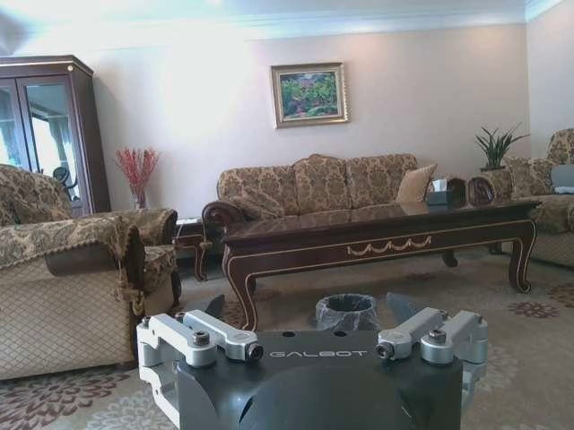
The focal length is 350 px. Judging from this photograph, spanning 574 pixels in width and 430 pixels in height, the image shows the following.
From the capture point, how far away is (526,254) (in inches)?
75.46

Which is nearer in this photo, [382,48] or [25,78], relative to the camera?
[25,78]

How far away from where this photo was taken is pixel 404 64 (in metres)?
3.90

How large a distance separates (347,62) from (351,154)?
99.8cm

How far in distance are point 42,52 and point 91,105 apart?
29.35 inches

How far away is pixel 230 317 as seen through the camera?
2.05 m

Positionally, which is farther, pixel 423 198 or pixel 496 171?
pixel 423 198

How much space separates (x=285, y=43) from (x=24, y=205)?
298.1cm

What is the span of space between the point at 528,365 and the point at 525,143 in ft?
12.38

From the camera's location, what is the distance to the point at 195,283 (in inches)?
116.97

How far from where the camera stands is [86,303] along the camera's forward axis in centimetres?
146.6

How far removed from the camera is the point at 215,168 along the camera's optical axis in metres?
3.73

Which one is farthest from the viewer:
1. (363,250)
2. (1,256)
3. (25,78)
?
(25,78)

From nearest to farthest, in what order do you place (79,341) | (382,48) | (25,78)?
(79,341), (25,78), (382,48)

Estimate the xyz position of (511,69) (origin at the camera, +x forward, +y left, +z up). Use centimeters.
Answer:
(405.3, -257.7, 175.2)

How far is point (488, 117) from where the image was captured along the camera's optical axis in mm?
4050

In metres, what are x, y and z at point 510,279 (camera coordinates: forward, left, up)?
(1.977, -1.250, -0.336)

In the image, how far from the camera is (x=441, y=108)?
3.98m

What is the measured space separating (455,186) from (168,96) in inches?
114.29

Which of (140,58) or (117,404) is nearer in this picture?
(117,404)

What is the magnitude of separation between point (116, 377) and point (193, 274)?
1.83 m

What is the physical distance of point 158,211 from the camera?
2.20 metres

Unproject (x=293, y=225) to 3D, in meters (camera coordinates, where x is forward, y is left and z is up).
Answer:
(1.927, -0.026, -0.027)
